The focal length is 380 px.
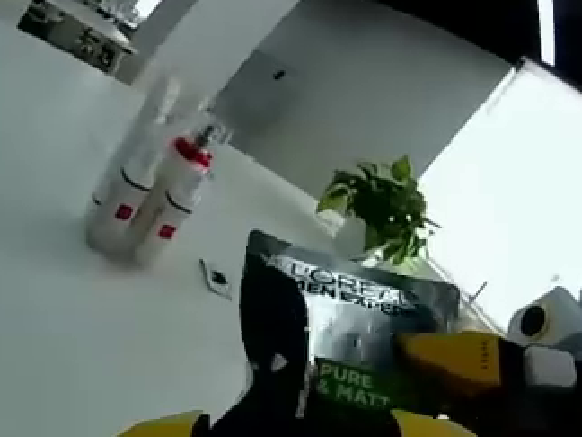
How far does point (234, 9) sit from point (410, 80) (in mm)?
1494

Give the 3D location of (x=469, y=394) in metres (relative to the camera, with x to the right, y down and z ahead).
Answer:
(0.080, 0.077, 0.142)

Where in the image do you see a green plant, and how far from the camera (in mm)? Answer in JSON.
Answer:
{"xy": [379, 204], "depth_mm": 1182}

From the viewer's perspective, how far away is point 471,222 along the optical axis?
2405 mm

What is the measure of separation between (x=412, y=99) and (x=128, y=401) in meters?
2.99

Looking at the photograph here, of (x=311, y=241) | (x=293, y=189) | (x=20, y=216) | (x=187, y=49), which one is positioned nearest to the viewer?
(x=20, y=216)

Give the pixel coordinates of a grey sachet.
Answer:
(351, 326)

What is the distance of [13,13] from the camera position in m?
1.47

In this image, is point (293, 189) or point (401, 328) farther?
point (293, 189)

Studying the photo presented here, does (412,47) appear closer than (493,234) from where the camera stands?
No

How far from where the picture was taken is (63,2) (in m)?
1.90

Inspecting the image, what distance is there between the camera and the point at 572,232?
6.664 ft

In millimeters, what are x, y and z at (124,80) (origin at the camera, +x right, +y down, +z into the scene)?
(-1258, -1068, 2562)

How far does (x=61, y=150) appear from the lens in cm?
43.9

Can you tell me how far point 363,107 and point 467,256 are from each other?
56.89 inches

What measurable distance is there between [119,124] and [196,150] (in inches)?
17.09

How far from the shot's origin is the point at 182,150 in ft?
1.18

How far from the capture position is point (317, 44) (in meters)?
3.36

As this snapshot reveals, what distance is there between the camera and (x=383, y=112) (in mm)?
2892
